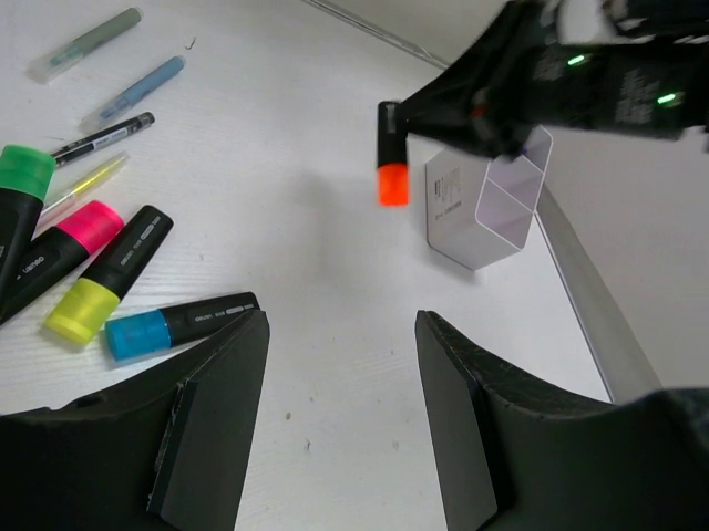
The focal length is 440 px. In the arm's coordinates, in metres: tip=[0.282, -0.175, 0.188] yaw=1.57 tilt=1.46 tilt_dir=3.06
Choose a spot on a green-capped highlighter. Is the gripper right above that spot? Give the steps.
Green-capped highlighter: pixel (26, 168)
Spot straight below the gripper: (173, 415)
Error right in the picture ≈ -0.120 m
Error up in the picture ≈ 0.117 m
Picture right, in the arm's axes = (cos(yaw), sin(yaw)) = (cos(1.57), sin(1.57)) = (0.001, 1.000)
Picture up, in the arm's axes = (-sin(yaw), cos(yaw)) = (-1.000, 0.001)
Move = error right * picture right + error up * picture up = -0.120 * (0.001, 1.000) + 0.117 * (-1.000, 0.001) = (-0.117, -0.120) m
Goal = tip + move = (0.282, -0.175) + (-0.117, -0.120) = (0.165, -0.295) m
Length of the move = sqrt((-0.117)^2 + (-0.120)^2) = 0.168 m
Lined up (within 0.02 m)? 0.168 >= 0.02, so no
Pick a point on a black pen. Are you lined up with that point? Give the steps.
Black pen: pixel (112, 135)
Spot straight below the gripper: (173, 415)
Error right in the picture ≈ -0.088 m
Error up in the picture ≈ 0.182 m
Picture right, in the arm's axes = (cos(yaw), sin(yaw)) = (cos(1.57), sin(1.57)) = (0.001, 1.000)
Picture up, in the arm's axes = (-sin(yaw), cos(yaw)) = (-1.000, 0.001)
Move = error right * picture right + error up * picture up = -0.088 * (0.001, 1.000) + 0.182 * (-1.000, 0.001) = (-0.182, -0.088) m
Goal = tip + move = (0.282, -0.175) + (-0.182, -0.088) = (0.100, -0.263) m
Length of the move = sqrt((-0.182)^2 + (-0.088)^2) = 0.202 m
Lined up (within 0.02 m)? 0.202 >= 0.02, so no
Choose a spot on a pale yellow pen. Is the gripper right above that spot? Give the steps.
Pale yellow pen: pixel (70, 196)
Spot straight below the gripper: (173, 415)
Error right in the picture ≈ -0.096 m
Error up in the picture ≈ 0.123 m
Picture right, in the arm's axes = (cos(yaw), sin(yaw)) = (cos(1.57), sin(1.57)) = (0.001, 1.000)
Picture up, in the arm's axes = (-sin(yaw), cos(yaw)) = (-1.000, 0.001)
Move = error right * picture right + error up * picture up = -0.096 * (0.001, 1.000) + 0.123 * (-1.000, 0.001) = (-0.123, -0.096) m
Goal = tip + move = (0.282, -0.175) + (-0.123, -0.096) = (0.159, -0.271) m
Length of the move = sqrt((-0.123)^2 + (-0.096)^2) = 0.156 m
Lined up (within 0.02 m)? 0.156 >= 0.02, so no
